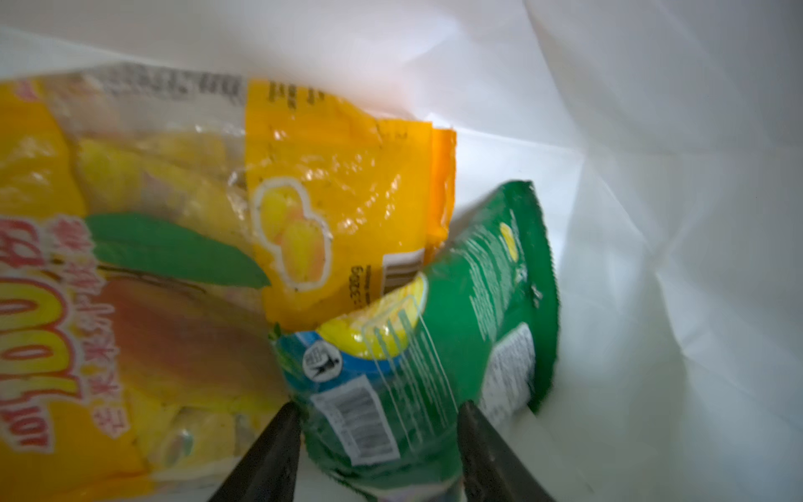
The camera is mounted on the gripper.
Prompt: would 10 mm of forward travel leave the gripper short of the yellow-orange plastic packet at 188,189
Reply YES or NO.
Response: YES

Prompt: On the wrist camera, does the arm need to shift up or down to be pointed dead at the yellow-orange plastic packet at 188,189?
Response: up

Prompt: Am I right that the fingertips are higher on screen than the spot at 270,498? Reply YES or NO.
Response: YES

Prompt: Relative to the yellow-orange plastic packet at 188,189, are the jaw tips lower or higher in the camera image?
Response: lower

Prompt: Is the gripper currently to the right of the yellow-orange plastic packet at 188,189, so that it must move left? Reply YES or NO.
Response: YES

